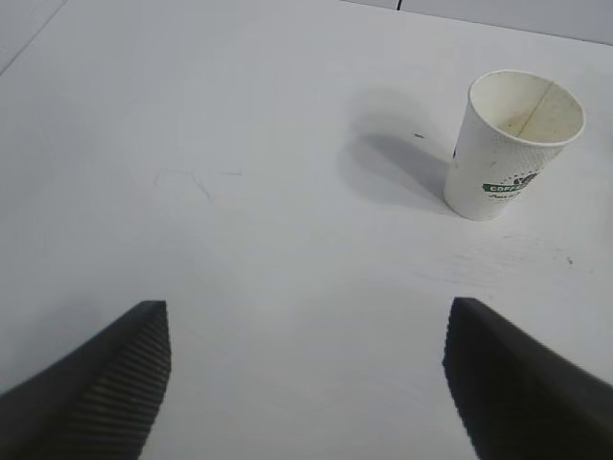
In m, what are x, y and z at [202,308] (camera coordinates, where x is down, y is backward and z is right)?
(0.070, -0.382, -0.085)

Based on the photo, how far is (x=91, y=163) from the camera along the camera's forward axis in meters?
0.464

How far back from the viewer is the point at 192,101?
20.74 inches

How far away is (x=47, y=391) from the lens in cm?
7.9

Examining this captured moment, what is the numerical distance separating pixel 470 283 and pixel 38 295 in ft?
1.122

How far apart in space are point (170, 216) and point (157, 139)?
9.8 cm

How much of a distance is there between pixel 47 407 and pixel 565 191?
0.504 m

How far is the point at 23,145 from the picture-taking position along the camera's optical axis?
47.1 cm

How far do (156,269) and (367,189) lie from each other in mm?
204

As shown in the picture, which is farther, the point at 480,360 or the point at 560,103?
the point at 560,103

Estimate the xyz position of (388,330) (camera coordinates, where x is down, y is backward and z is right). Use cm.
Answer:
(8.7, -38.2, 5.8)

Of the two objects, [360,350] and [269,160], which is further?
[269,160]

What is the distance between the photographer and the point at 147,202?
440 millimetres

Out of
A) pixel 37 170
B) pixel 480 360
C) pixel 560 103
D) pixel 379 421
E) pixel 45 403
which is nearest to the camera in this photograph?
pixel 45 403

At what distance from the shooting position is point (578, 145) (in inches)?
20.84

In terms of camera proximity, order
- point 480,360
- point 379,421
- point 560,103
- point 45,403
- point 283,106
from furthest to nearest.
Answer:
point 283,106, point 560,103, point 379,421, point 480,360, point 45,403

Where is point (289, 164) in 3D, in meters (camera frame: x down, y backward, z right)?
(-0.051, -0.482, -0.022)

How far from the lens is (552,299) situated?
41.0 centimetres

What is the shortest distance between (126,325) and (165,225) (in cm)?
33.6

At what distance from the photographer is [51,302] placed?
0.376 metres

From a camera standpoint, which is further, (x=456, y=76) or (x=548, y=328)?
(x=456, y=76)

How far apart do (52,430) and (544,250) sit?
44.2cm

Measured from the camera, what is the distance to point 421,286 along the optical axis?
0.408 meters
